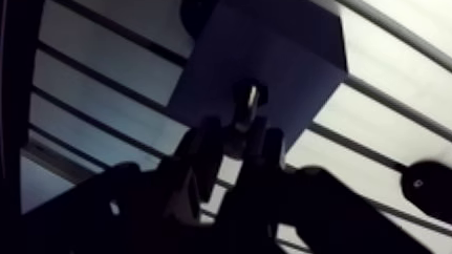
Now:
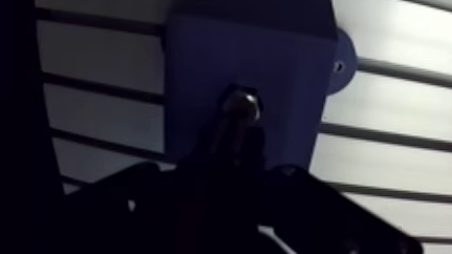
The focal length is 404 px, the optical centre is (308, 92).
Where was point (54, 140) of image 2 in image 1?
[38, 51]
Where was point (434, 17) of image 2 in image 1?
[415, 58]
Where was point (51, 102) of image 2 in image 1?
[47, 18]
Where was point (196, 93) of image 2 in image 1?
[211, 71]
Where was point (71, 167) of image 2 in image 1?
[46, 82]
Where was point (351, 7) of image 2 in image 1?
[351, 28]
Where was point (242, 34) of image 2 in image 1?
[270, 38]
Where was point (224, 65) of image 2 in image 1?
[245, 57]
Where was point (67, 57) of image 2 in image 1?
out of view
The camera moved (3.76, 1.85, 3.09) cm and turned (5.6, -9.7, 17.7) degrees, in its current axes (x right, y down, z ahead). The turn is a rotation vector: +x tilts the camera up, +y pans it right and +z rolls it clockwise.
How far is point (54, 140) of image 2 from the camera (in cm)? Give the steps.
In image 1: (38, 51)
Lens distortion: too large to triangulate
Estimated depth ≈ 27.9 cm
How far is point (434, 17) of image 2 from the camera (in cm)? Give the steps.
In image 1: (415, 58)
Lens distortion: too large to triangulate
Estimated depth ≈ 23.3 cm
